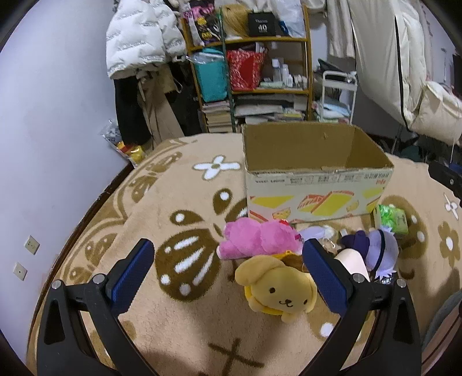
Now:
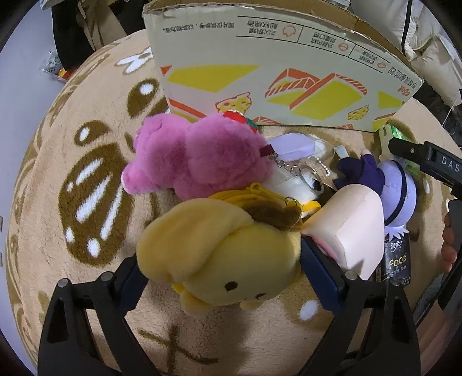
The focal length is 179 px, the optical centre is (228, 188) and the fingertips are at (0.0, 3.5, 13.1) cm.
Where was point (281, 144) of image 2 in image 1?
[305, 233]
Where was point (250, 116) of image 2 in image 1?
[290, 219]
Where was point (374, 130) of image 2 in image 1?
[369, 212]
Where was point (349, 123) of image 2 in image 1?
[349, 213]
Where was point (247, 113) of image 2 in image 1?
[288, 217]
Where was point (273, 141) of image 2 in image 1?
[301, 232]
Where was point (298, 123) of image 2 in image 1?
[316, 220]
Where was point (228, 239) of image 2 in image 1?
[271, 270]
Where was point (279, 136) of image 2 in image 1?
[305, 229]
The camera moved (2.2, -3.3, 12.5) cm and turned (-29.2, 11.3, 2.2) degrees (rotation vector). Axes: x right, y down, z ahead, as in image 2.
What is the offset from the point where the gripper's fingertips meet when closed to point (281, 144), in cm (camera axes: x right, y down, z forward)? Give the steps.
In image 1: (305, 233)
Lens distortion: too large to triangulate
Estimated depth: about 13.8 cm
Right of the camera: about 4.4 cm
Down from the camera: about -3.6 cm
From the fingertips = (right, down, depth) - fingertips = (4.4, -3.6, 13.8) - (0.0, 3.5, 13.1) = (4.4, -7.1, 0.7) cm
Between the fingers? no
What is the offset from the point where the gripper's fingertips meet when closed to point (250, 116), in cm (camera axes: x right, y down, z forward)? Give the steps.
In image 1: (290, 219)
Lens distortion: small
With the camera's turn undone = (290, 219) rotated by (29.2, -11.3, -2.2) degrees = (253, 124)
Parallax in y = 124 - 116 = 8 px, too small to triangulate
Estimated depth: about 14.4 cm
Right of the camera: about 1.9 cm
Down from the camera: about -6.2 cm
From the fingertips = (right, down, depth) - fingertips = (1.9, -6.2, 14.4) - (0.0, 3.5, 13.1) = (1.9, -9.7, 1.3) cm
Between the fingers? no
